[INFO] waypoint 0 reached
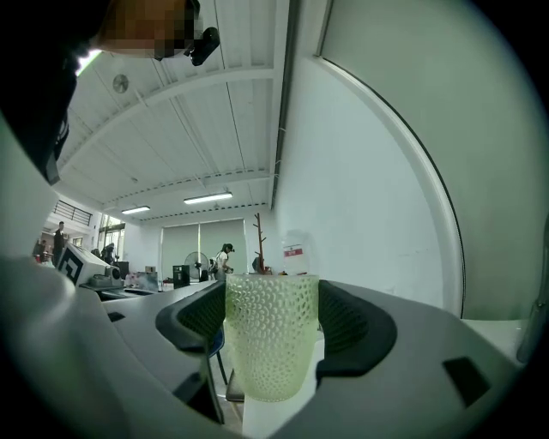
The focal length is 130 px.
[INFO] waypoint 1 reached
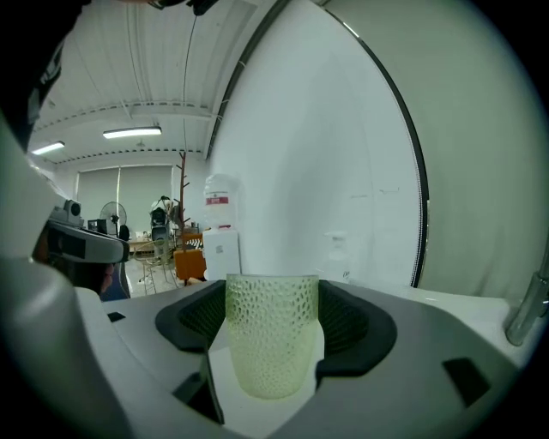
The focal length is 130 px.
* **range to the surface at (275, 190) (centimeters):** 56.4
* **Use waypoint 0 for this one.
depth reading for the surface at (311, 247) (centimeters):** 119.4
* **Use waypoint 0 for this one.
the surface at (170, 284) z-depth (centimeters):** 333.8
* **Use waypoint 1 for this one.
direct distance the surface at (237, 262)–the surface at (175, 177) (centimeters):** 358.6
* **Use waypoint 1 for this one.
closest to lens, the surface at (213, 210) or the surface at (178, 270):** surface at (213, 210)
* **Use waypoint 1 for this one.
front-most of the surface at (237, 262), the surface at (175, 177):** surface at (237, 262)
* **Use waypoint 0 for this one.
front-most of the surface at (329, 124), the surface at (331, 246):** surface at (329, 124)
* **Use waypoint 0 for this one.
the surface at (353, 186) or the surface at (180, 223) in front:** surface at (353, 186)
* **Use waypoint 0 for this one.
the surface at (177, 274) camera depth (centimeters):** 314.3
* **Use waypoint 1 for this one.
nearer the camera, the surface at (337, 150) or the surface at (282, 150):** surface at (337, 150)
